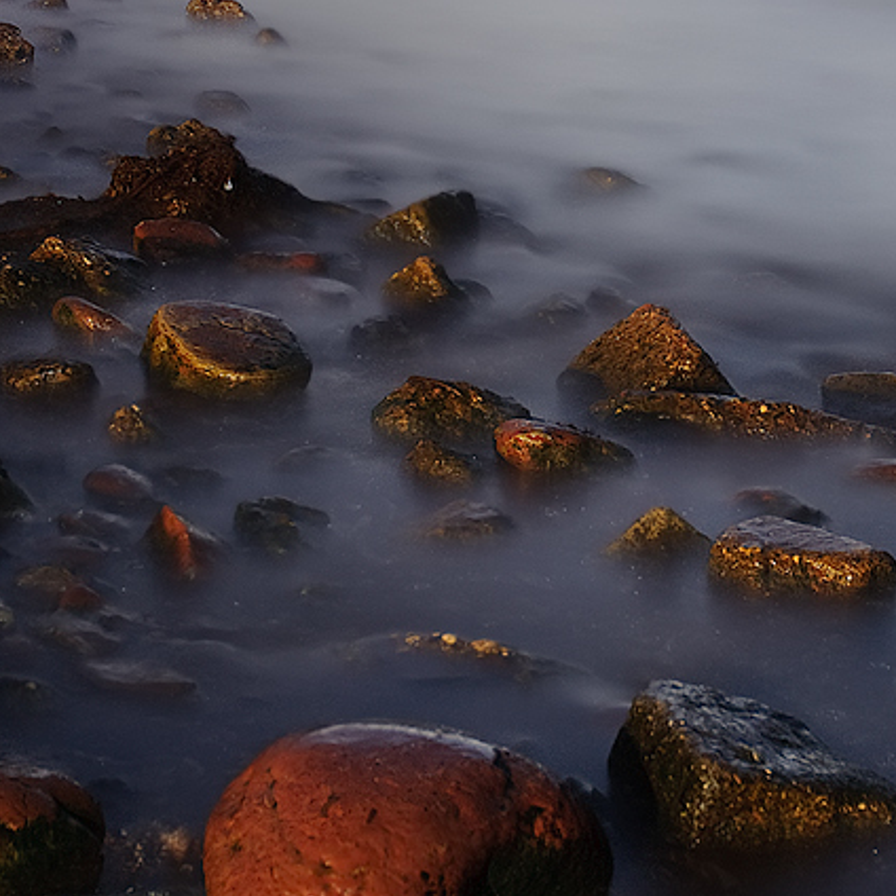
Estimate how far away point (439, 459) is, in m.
3.74
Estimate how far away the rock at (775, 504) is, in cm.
372.9
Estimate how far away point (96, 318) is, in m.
4.47
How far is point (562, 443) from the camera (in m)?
3.82
